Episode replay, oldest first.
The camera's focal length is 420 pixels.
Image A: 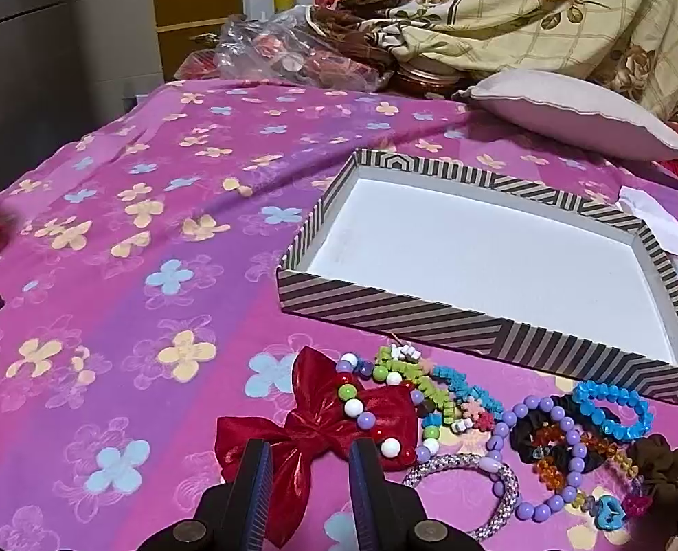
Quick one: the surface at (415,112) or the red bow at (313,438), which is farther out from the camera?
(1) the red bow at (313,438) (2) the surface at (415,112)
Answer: (2) the surface at (415,112)
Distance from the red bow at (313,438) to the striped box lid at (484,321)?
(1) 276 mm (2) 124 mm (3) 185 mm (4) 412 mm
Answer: (2) 124 mm
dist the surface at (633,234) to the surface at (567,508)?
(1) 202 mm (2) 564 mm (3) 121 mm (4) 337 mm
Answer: (4) 337 mm
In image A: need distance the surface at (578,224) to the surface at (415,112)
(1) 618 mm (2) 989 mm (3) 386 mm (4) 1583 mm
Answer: (3) 386 mm
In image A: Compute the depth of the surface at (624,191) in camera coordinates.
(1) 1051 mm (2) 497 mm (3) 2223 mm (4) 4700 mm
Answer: (2) 497 mm
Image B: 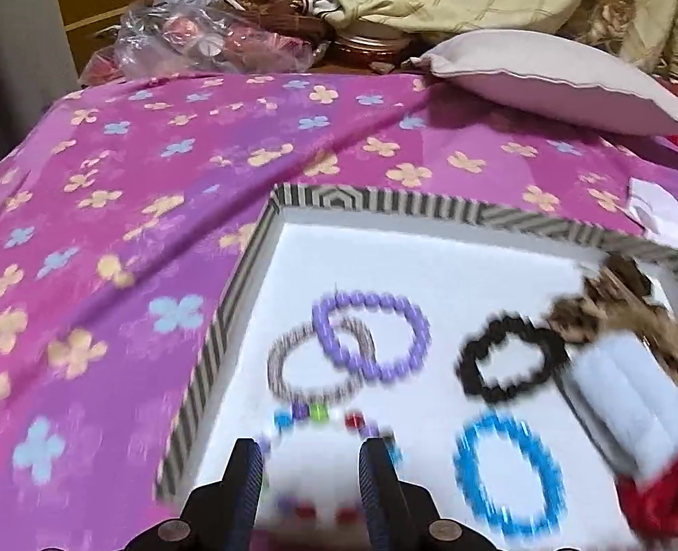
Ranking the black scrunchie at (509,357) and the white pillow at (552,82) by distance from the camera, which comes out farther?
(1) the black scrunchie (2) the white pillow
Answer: (2) the white pillow
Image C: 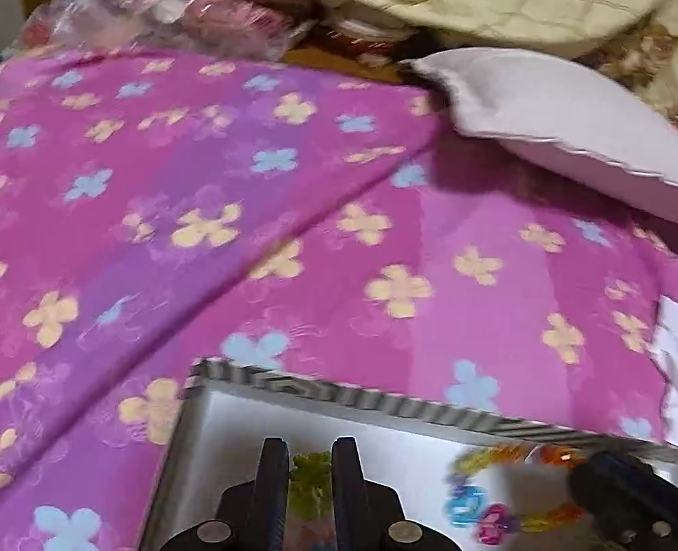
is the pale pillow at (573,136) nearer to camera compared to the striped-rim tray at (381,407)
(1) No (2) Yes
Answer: (1) No
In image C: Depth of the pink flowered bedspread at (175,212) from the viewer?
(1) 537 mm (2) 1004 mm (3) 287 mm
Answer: (3) 287 mm
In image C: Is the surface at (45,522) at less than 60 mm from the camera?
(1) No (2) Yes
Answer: (1) No
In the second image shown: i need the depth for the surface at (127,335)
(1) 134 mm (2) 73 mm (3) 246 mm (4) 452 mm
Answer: (3) 246 mm
